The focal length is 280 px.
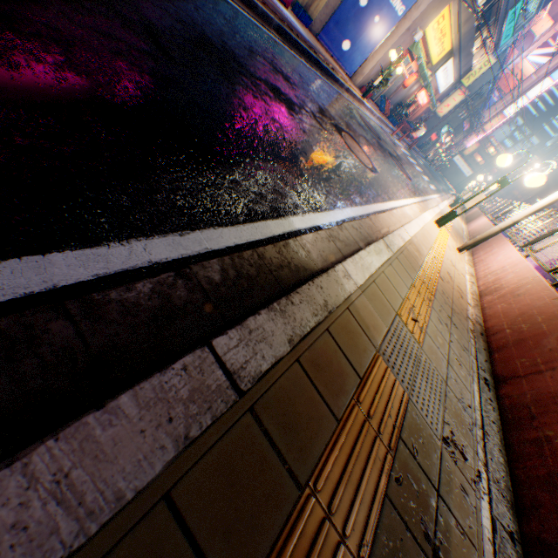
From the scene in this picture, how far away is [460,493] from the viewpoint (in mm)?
1577

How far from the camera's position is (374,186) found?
567cm

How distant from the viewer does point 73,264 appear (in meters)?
1.04

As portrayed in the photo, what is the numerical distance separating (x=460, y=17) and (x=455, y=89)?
1986cm

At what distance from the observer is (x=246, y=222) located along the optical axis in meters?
1.94

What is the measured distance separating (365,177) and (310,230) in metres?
3.65

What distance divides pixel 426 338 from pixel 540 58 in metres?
67.1

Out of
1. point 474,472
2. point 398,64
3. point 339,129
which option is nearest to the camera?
point 474,472

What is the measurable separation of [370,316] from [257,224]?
3.42 ft

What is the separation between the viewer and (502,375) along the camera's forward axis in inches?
119

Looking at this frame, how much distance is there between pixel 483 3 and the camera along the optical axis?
1717 centimetres

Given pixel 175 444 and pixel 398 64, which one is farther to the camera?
pixel 398 64

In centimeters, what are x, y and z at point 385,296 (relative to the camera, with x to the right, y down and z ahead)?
(91, 14, 238)

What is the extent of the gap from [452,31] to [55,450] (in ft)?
81.1

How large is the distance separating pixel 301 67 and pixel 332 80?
13.7ft

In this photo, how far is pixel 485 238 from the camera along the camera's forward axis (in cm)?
706

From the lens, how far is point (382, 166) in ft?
25.8

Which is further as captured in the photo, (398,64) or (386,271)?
(398,64)

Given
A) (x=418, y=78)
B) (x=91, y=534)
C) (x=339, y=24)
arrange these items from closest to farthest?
(x=91, y=534) < (x=339, y=24) < (x=418, y=78)

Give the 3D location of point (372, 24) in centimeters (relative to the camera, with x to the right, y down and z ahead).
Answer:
(457, -1238, 1359)

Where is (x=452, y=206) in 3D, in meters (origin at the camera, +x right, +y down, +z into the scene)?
(9.44, -3.97, 15.21)

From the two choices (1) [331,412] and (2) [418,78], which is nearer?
(1) [331,412]

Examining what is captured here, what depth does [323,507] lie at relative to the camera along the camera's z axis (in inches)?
38.0
